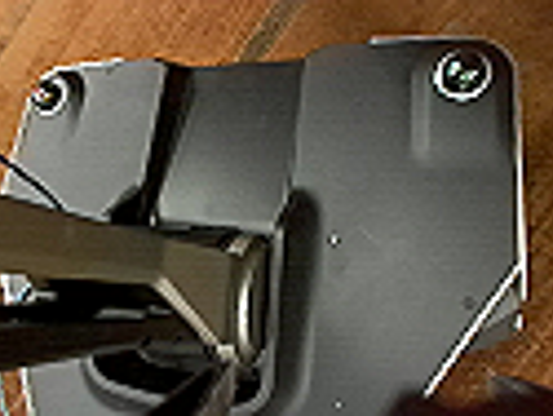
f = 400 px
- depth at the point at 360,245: 16.0 inches
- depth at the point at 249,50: 31.7 inches
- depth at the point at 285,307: 15.9 inches
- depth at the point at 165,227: 19.5 inches
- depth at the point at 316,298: 15.8 inches
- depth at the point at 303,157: 17.4 inches
